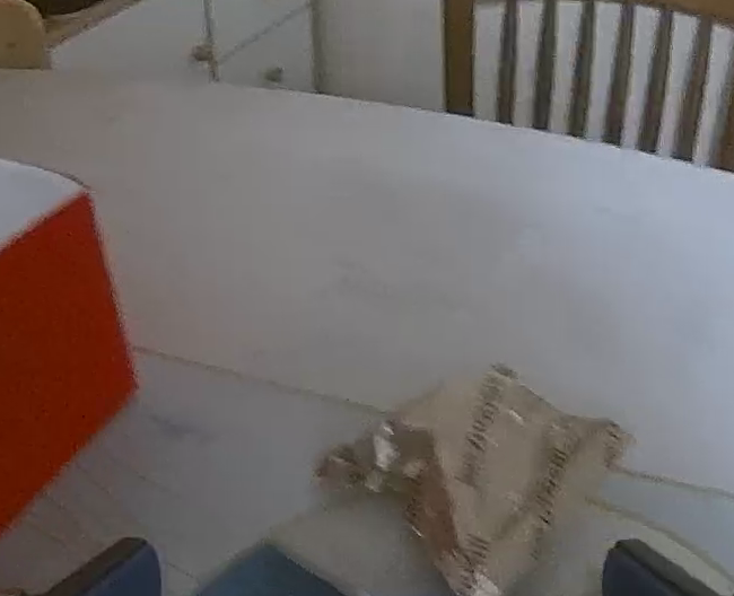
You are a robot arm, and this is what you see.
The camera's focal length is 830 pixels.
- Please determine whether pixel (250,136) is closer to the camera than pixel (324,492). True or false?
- False.
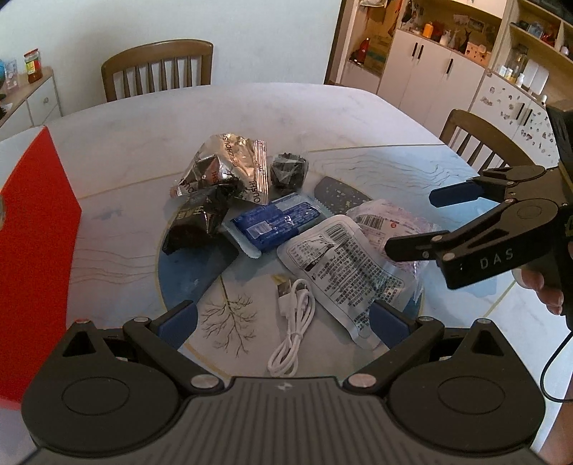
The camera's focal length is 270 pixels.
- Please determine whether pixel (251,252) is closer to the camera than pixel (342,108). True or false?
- True.
